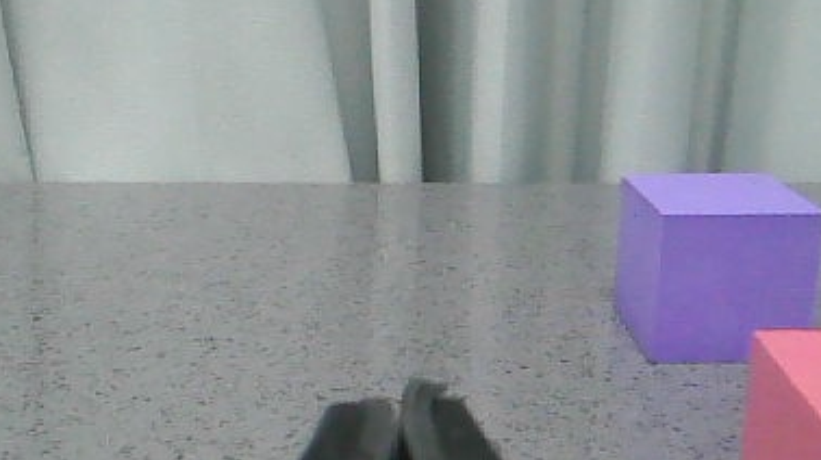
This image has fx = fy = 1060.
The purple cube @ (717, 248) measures 8 cm across.
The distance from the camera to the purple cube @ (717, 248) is 40 cm.
